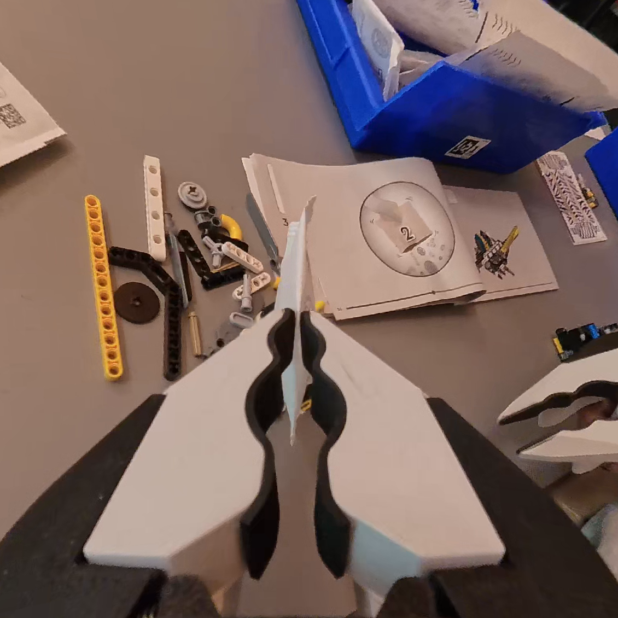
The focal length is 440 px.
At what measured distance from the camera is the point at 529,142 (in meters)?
0.485

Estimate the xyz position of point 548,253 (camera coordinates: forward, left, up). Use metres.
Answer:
(0.540, -0.283, 0.062)

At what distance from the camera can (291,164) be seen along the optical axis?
35.5 cm

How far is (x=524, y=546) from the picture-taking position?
0.063m

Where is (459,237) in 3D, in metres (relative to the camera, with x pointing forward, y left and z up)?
(0.384, -0.126, 0.058)

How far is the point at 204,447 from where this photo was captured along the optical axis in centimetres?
8.0

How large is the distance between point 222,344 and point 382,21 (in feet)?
0.890

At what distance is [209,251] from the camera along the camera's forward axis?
284mm

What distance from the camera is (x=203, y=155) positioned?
0.314 metres

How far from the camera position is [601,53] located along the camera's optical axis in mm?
406

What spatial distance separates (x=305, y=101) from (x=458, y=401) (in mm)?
284

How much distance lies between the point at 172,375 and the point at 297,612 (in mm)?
144

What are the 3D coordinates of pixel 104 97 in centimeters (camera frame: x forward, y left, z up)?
(28.9, 12.9, 13.0)

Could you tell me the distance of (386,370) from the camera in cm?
10.3

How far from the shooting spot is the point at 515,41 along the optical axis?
1.101 feet
